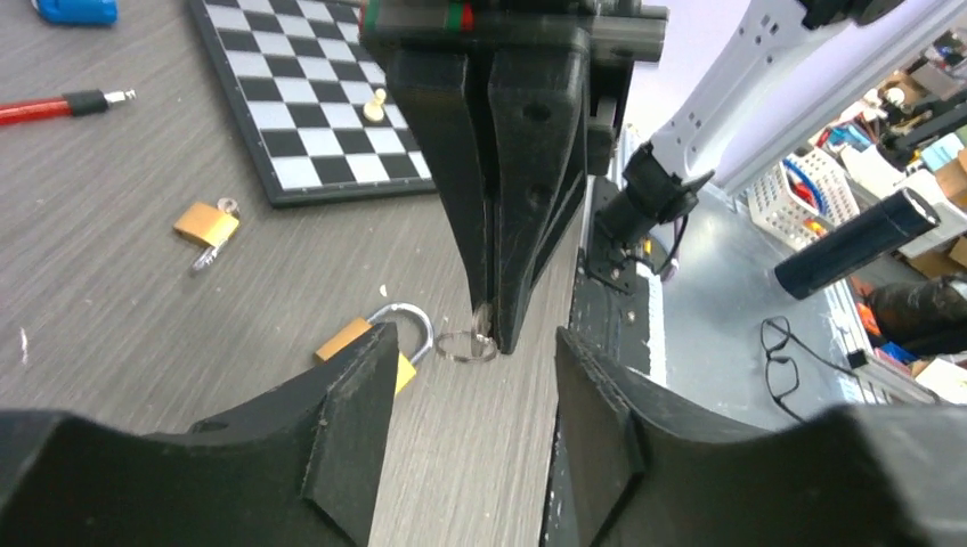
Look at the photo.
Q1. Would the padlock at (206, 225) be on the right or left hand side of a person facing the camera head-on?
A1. right

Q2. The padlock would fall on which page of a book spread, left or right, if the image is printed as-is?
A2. left

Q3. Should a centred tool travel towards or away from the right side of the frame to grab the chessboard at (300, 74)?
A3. away from

